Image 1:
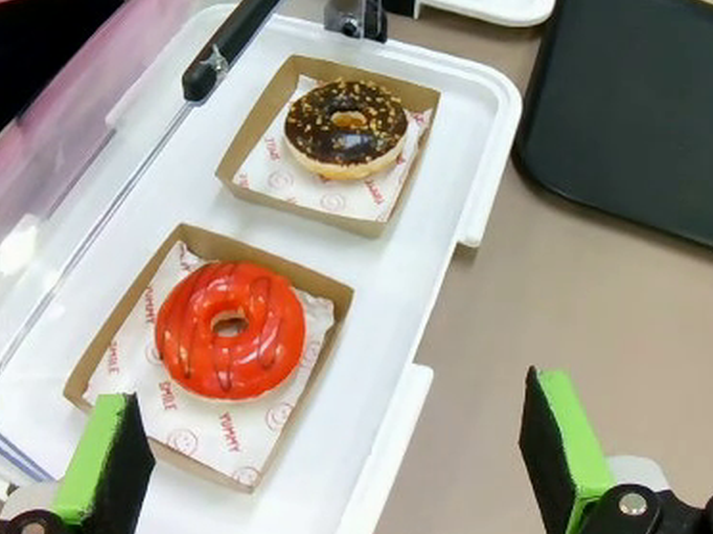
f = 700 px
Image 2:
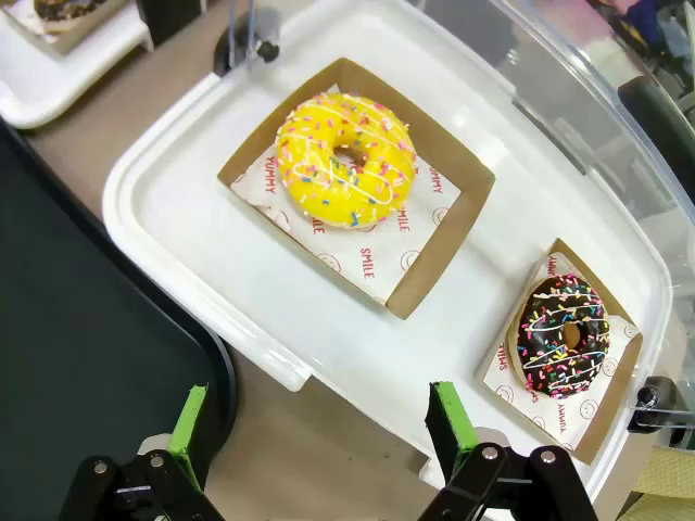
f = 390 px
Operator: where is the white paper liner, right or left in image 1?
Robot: left
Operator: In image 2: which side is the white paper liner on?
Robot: right
